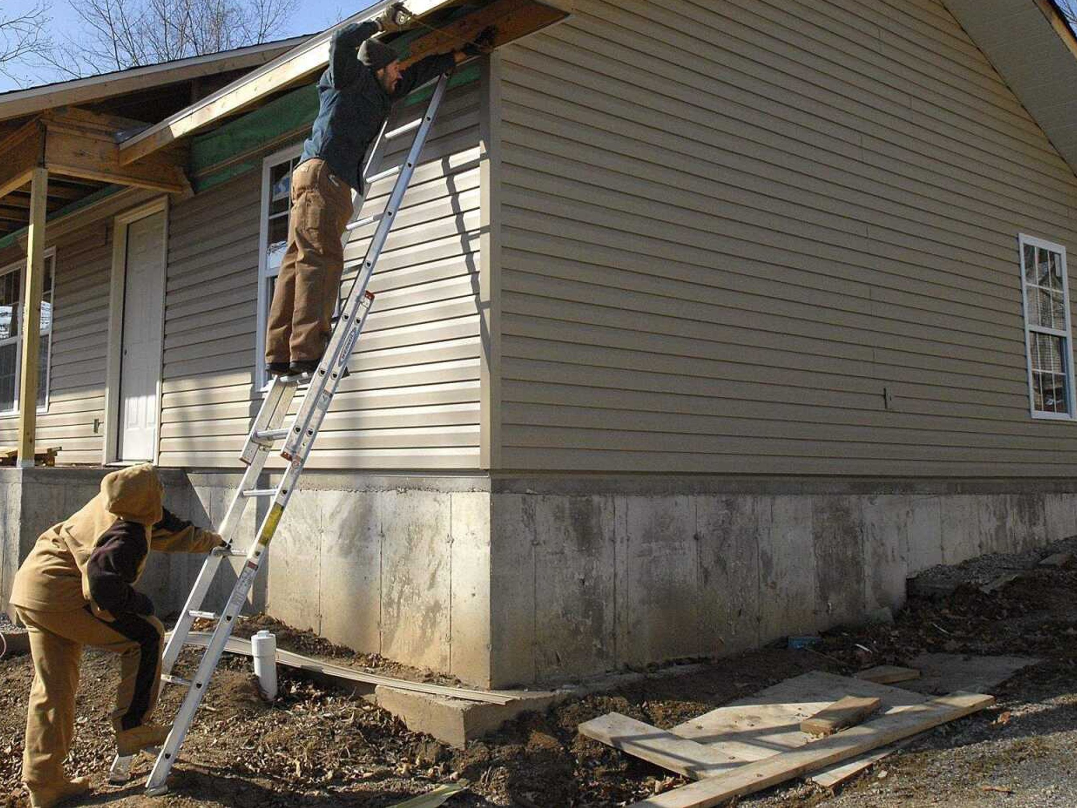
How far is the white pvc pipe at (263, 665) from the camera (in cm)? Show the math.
Edge pixels: (264, 629), (266, 700)
True size ~ 40.0 cm
Size in the image = sqrt((266 - 264)**2 + (700 - 629)**2) = 71 px
Focal length ~ 1130 px
Depth = focal length * true size / size in the image = 1130 * 40.0 / 71 = 636.6 cm
